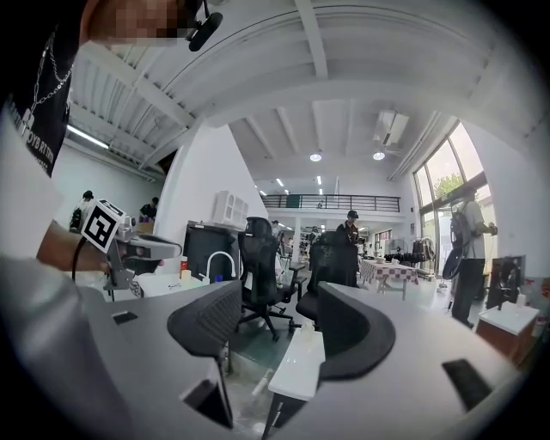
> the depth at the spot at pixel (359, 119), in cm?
Maybe 390.4 cm.
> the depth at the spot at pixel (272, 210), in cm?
Maybe 704.7 cm.
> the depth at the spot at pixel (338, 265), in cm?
Maybe 130.5 cm.
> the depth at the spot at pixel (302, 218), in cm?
Maybe 668.3 cm.
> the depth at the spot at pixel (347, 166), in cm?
Maybe 627.7 cm.
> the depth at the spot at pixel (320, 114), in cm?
Maybe 434.3 cm.
